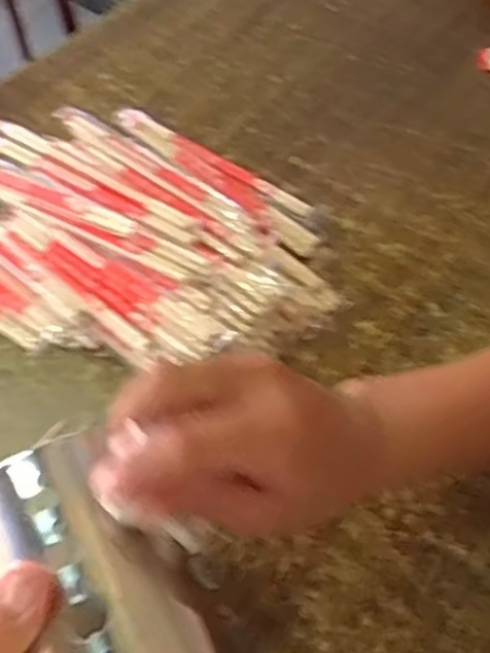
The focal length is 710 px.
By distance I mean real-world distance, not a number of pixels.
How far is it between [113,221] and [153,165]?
8.0 cm

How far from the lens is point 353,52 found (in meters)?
0.65

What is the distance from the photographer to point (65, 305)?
0.50m

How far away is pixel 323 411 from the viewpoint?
0.34 metres

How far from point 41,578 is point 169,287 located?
226mm

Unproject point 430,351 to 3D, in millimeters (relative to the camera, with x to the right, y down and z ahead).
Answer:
(128, 17, 481)

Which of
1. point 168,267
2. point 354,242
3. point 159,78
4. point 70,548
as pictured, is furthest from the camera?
point 159,78

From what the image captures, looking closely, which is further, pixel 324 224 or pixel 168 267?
pixel 324 224

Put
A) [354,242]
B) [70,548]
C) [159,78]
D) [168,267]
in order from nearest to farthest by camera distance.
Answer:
[70,548], [168,267], [354,242], [159,78]

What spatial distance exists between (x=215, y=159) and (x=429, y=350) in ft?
0.77

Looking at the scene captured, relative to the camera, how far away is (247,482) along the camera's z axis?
12.86 inches

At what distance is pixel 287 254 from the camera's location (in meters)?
0.52

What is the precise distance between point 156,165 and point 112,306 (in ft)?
0.45

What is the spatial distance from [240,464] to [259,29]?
20.28 inches

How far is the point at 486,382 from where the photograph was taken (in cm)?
38.5

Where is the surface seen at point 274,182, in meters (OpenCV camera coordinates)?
(0.024, -0.117, 0.567)

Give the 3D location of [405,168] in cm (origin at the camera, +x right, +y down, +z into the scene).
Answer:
(13.3, -13.2, 57.6)

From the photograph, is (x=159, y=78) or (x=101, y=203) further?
(x=159, y=78)

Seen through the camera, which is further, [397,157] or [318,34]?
[318,34]

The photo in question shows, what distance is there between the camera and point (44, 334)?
49.9 centimetres

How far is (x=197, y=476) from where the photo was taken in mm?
317

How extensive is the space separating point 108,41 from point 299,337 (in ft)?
1.27

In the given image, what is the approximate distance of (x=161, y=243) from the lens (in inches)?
19.31
